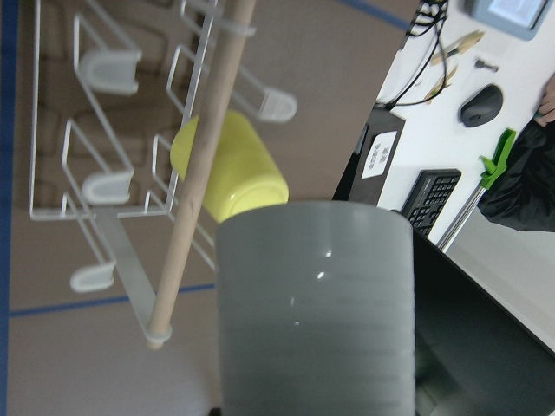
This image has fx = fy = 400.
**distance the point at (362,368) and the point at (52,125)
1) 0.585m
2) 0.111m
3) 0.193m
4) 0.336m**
4

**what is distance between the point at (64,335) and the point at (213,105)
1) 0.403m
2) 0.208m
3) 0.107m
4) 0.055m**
1

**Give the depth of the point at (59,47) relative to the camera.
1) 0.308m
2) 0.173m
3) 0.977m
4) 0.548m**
1

